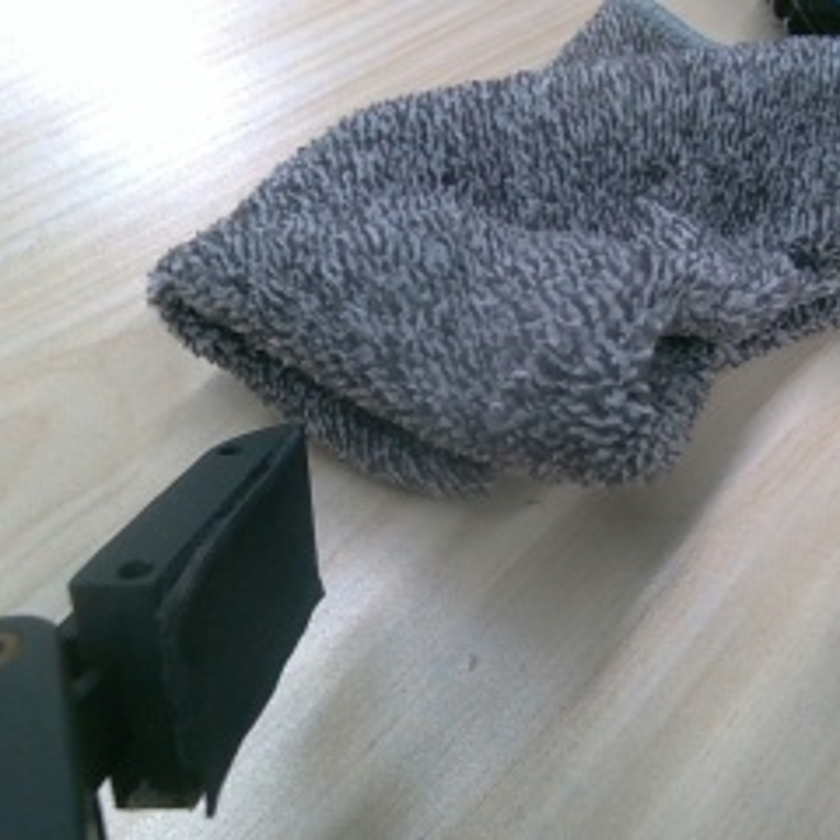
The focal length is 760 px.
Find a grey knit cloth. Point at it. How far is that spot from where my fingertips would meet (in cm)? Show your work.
Where the fingertips would meet: pixel (579, 471), depth ≈ 11.4 cm
Grey knit cloth: pixel (558, 236), depth ≈ 12.0 cm
Ahead = object depth − fingertip depth = 12.0 − 11.4 = 0.6 cm
Right of the fingertips ≈ -0.3 cm
Down from the fingertips ≈ -3.6 cm
Total distance = √(ahead² + right² + down²) = √(0.6² + (-0.3)² + (-3.6)²) = 3.7 cm
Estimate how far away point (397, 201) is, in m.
0.127
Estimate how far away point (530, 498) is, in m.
0.148
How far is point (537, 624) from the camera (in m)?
0.136
